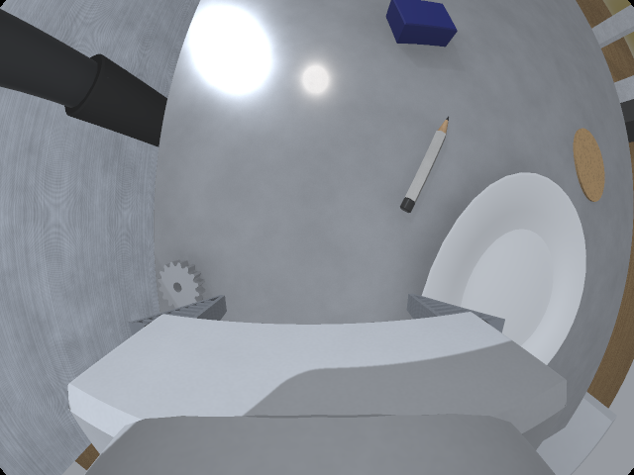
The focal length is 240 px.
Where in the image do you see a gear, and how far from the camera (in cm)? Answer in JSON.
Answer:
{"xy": [185, 279], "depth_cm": 18.4}

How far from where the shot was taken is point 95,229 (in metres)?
0.327

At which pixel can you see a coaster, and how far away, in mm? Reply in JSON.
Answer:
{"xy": [581, 165], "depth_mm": 168}

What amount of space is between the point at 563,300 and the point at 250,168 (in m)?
0.373

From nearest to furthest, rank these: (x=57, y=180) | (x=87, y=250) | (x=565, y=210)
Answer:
(x=565, y=210), (x=57, y=180), (x=87, y=250)

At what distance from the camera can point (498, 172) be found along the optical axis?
17.9cm

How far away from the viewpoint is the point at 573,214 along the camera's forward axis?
0.158 m

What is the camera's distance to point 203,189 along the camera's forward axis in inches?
7.42

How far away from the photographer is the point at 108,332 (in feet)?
1.136

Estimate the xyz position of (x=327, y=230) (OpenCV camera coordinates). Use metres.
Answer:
(0.008, -0.006, 0.189)

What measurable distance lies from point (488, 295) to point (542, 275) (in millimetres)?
84

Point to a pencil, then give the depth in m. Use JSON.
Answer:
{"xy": [424, 168], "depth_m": 0.173}

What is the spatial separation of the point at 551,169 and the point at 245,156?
1.054ft

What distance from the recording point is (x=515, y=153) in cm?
17.6

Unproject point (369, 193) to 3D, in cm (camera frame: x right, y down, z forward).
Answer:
(4.1, -3.4, 18.5)

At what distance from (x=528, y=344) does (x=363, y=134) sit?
0.298 metres

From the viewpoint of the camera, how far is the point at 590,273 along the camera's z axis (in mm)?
185

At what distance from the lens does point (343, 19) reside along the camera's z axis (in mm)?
168

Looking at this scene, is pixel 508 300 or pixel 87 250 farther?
pixel 87 250

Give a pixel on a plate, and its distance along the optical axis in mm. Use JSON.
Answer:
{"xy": [516, 261], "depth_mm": 183}

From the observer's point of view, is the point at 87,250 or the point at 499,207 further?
the point at 87,250

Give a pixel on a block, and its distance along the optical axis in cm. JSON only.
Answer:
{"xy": [420, 23], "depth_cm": 13.8}
